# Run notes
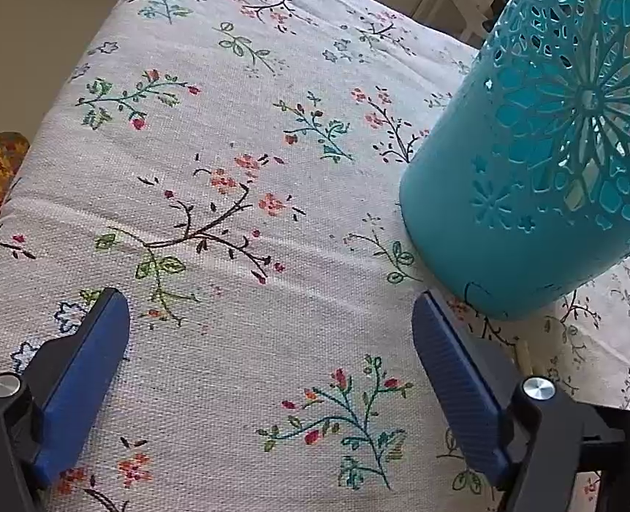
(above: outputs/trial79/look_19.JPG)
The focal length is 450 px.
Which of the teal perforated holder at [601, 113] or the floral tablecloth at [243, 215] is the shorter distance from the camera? teal perforated holder
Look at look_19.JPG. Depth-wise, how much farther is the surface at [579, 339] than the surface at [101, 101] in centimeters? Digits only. 5.9
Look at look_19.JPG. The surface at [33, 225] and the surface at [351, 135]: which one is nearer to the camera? surface at [33, 225]
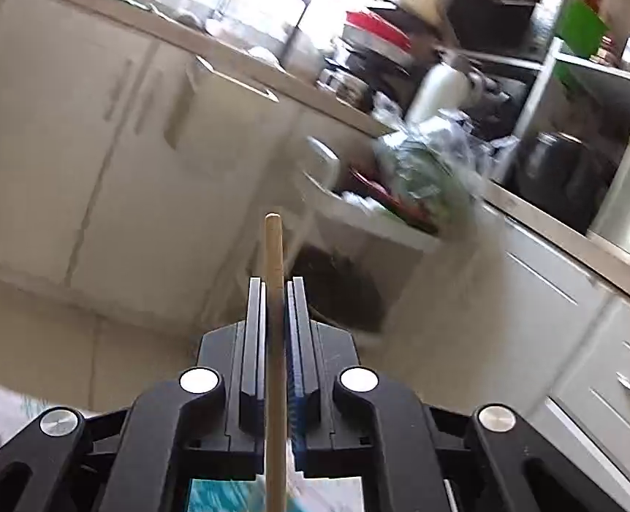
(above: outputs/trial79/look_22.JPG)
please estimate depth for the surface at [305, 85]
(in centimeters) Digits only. 98.5
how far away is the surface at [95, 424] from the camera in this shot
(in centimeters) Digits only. 7.1
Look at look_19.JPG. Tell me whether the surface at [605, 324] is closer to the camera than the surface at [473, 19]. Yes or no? yes
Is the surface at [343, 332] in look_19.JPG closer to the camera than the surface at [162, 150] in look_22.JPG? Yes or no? yes
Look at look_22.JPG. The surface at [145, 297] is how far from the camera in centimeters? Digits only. 111.2
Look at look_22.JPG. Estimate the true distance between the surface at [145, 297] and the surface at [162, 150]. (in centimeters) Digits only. 39.9
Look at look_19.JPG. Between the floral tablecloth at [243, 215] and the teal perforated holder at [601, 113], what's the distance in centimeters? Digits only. 12.5
